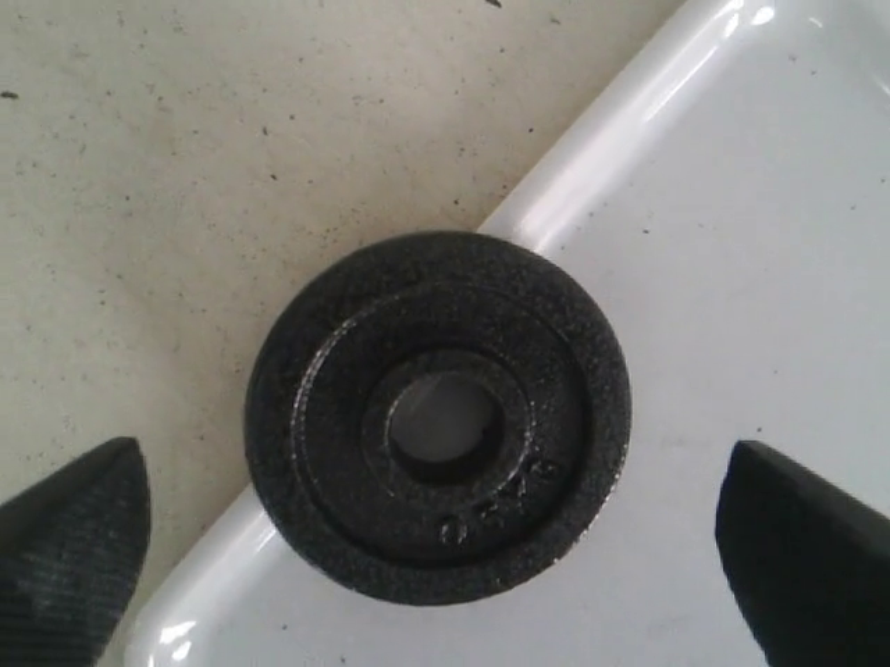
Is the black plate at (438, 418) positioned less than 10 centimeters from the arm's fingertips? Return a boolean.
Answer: true
